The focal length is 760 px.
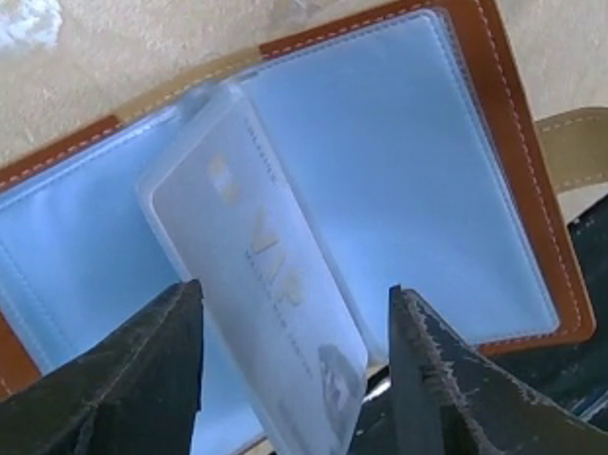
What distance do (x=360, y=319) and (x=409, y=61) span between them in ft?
0.249

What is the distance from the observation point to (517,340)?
8.01 inches

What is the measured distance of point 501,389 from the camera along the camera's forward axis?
9.3 cm

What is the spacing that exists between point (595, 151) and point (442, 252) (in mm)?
46

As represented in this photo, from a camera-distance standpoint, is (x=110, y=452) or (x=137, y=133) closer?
(x=110, y=452)

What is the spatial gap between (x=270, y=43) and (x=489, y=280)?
0.082m

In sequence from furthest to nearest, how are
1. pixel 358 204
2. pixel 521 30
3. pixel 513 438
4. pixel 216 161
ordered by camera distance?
pixel 521 30 → pixel 358 204 → pixel 216 161 → pixel 513 438

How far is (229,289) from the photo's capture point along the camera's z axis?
0.534ft

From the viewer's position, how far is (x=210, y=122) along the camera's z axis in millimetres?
173

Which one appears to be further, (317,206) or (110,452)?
(317,206)

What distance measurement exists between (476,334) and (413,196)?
0.043 metres

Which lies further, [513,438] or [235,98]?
[235,98]

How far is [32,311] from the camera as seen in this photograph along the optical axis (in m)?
0.184

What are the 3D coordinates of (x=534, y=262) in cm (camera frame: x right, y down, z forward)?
(5.8, 0.9, 19.0)

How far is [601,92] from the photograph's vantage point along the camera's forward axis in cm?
24.8

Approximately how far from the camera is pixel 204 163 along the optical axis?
0.539 feet

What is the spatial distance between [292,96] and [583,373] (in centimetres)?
15.7

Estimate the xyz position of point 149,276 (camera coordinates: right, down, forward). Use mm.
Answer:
(-39, 12, 194)

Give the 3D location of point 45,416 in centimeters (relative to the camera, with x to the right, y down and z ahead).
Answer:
(-2.8, 2.1, 8.6)

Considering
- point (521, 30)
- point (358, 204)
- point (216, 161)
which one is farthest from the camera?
point (521, 30)

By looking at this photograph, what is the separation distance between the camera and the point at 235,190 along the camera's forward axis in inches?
6.80

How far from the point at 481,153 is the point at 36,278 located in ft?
0.357

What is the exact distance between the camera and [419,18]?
166 mm
